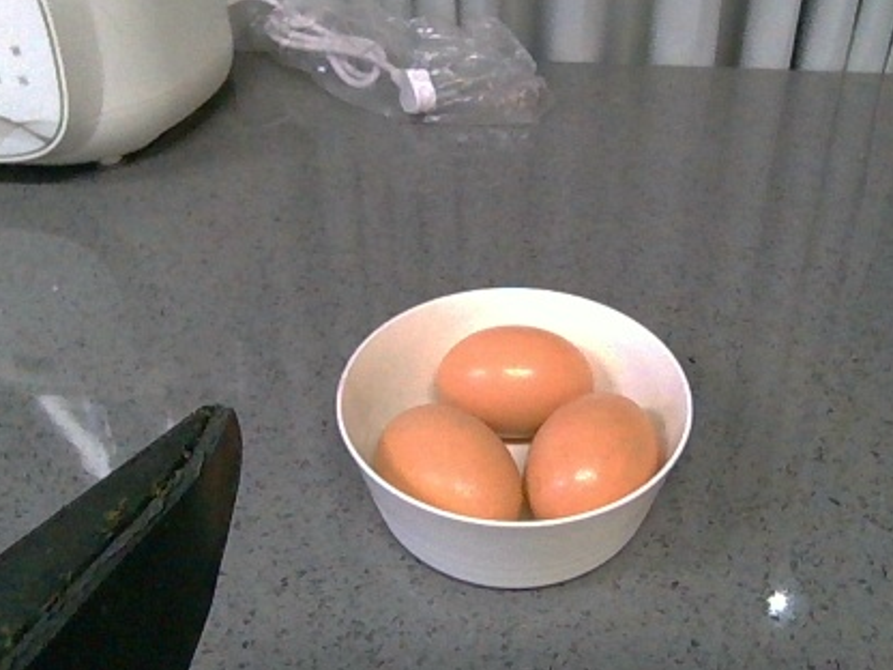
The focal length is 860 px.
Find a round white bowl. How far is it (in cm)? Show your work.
Position in the image: (389, 374)
Edges: (375, 502), (670, 354)
Apparent size = √((670 - 375)² + (502 - 354)²) = 330 px
Actual size ≈ 11.5 cm
Depth = focal length · actual size / apparent size = 860 · 11.5 / 330 = 30.0 cm
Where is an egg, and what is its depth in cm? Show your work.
Position in the image: (595, 449)
Edges: (526, 473), (656, 430)
Apparent size = √((656 - 526)² + (473 - 430)²) = 137 px
Actual size ≈ 4.5 cm
Depth = focal length · actual size / apparent size = 860 · 4.5 / 137 = 28.2 cm
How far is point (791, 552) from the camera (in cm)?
28.8
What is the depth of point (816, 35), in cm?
72.7
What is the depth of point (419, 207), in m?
0.51
